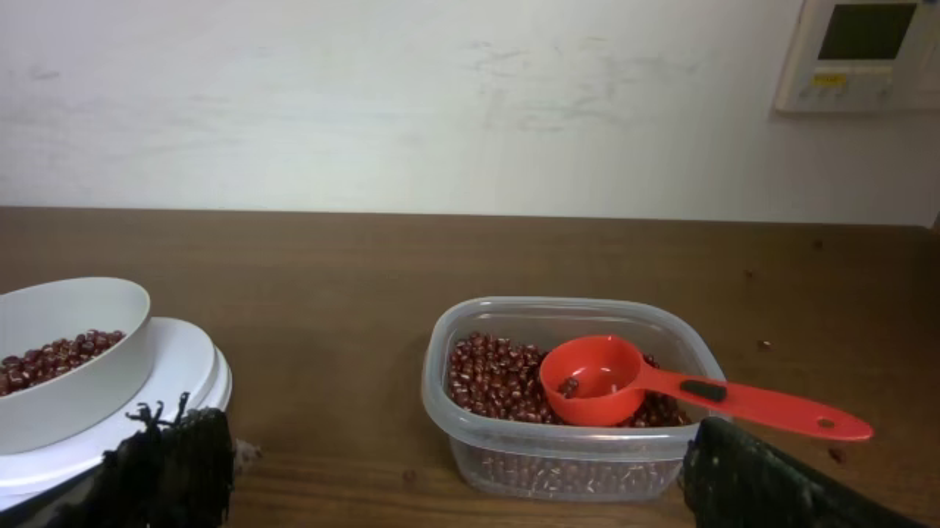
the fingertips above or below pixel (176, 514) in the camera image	above
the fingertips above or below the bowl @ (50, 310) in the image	below
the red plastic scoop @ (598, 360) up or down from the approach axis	down
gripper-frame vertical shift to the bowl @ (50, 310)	down by 8.9 cm
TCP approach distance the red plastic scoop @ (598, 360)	16.9 cm
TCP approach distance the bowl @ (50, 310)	19.9 cm
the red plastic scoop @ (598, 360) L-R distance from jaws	right by 8.0 cm
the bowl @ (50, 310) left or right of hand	left
